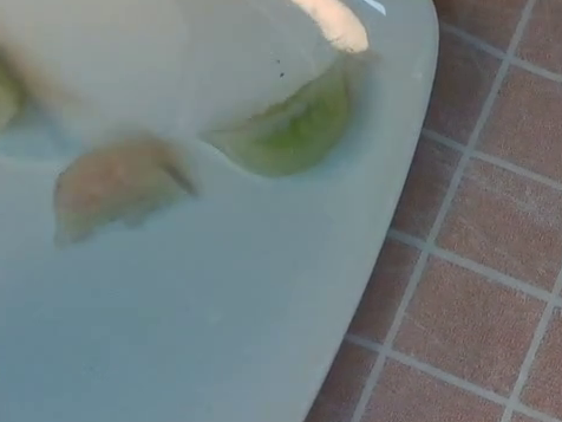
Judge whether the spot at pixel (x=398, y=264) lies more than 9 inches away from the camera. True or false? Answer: true
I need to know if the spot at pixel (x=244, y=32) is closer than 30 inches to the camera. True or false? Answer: true
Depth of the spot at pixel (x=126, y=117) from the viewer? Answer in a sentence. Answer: The spot at pixel (x=126, y=117) sits about 15.7 inches away.
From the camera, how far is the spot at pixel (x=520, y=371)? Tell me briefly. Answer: 14.2 inches from the camera.
